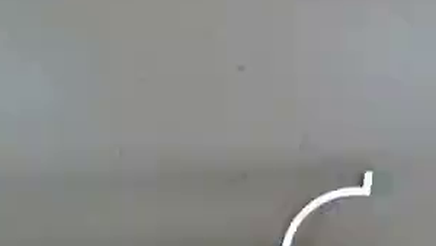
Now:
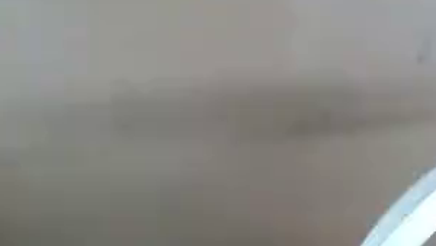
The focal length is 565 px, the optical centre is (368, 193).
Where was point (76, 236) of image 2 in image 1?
out of view
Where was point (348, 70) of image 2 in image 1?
[253, 150]
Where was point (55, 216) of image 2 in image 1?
[64, 236]
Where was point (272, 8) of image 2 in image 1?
[208, 112]
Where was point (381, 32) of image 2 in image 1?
[273, 128]
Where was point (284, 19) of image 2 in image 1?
[215, 119]
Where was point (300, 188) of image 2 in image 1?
[222, 222]
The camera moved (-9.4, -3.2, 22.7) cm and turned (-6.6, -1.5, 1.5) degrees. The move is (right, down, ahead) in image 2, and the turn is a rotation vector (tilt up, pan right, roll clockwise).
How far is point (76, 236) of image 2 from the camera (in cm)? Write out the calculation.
Same point in image 1: out of view, so can't triangulate
Depth ≈ 39.4 cm
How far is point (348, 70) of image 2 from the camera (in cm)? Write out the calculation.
Same point in image 1: (253, 150)
Lens distortion: small
With the camera's turn undone = (253, 150) rotated by (6.6, 1.5, -1.5) degrees = (265, 87)
Disparity in x = 265 - 348 = -83 px
Pixels from centre = 265 - 368 = -103 px
Depth = (focal length · move right - pixels from centre · move ahead) / disparity = (565 · (-9.4) - (-103) · 22.7) / (-83) = (-5311 - (-2338.1)) / (-83) = -2972.9 / (-83) = 35.8 cm
